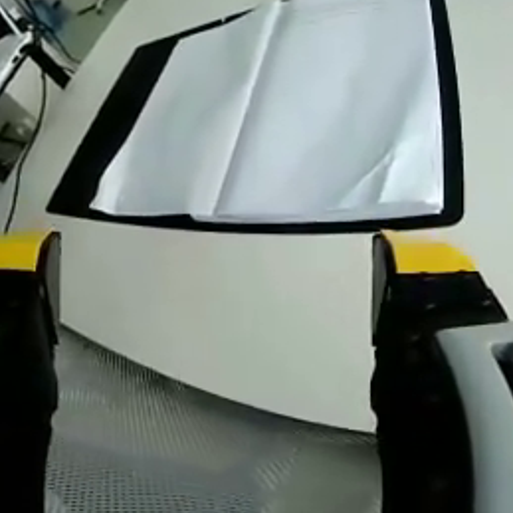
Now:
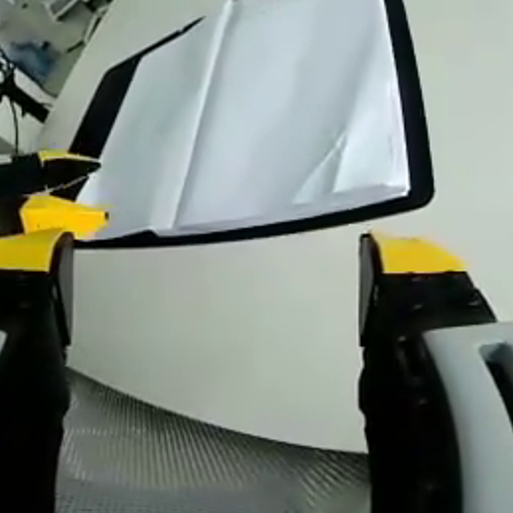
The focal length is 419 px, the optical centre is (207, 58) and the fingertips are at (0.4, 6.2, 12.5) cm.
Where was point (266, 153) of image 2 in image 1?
[313, 157]
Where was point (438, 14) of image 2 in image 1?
[483, 52]
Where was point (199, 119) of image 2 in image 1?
[243, 114]
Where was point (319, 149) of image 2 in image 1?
[367, 162]
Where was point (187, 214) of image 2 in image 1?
[228, 204]
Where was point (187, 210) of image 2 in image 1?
[228, 201]
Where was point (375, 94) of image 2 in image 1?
[422, 118]
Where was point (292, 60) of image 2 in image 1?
[342, 72]
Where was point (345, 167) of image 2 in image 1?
[391, 182]
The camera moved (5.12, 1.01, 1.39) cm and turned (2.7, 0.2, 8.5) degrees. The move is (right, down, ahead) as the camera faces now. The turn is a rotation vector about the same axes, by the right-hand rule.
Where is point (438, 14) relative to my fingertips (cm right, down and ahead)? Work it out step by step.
Same point in image 1: (483, 52)
Lens distortion: too large to triangulate
Estimated depth ≈ 28.0 cm
Right of the camera ≈ 17.4 cm
Down from the camera ≈ -3.3 cm
From the fingertips = (right, down, depth) - fingertips = (17.4, -3.3, 28.0) - (0.4, 6.2, 12.5) = (17.0, -9.5, 15.5) cm
Would closing now pinch that exact spot? no
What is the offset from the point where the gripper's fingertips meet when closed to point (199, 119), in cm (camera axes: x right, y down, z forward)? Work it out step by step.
Same point in image 1: (243, 114)
Lens distortion: small
Without the rotation = (243, 114) rotated by (-2.7, -0.2, -8.5) degrees = (251, 128)
Parallax in x = 251 - 199 = 52 px
Pixels from centre = 251 - 207 = 44 px
Depth = (focal length × move right - pixels from centre × move ahead) / parallax = (419 × 5.12 - 44 × 1.39) / 52 = (2145.28 - 61.16) / 52 = 2084.12 / 52 = 40.1 cm
Right of the camera = (x - centre x) × depth / focal length = (199 - 207) × 40.1 / 419 = -0.8 cm
Down from the camera = (y - centre y) × depth / focal length = (119 - 58) × 40.1 / 419 = 5.8 cm
From the fingertips = (right, down, depth) - fingertips = (-0.8, 5.8, 40.1) - (0.4, 6.2, 12.5) = (-1.2, -0.4, 27.6) cm
Would closing now pinch that exact spot? no
